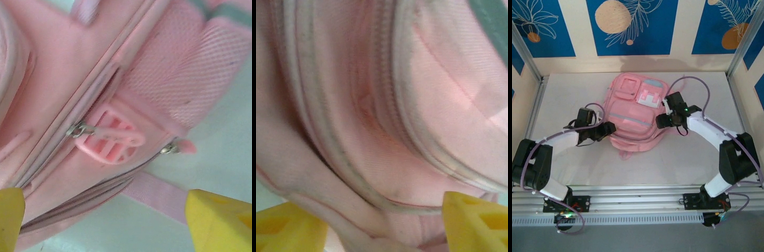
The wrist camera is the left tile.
Q: lateral offset of the pink strap @ 156,193 from the end effector's fingertips. Report lengths in cm.
Answer:
The side-to-side move that centers the gripper on the pink strap @ 156,193 is 4.6 cm to the right.
Camera distance of the pink strap @ 156,193? Report lengths in cm.
Answer:
The distance between the lens and the pink strap @ 156,193 is 18.2 cm.
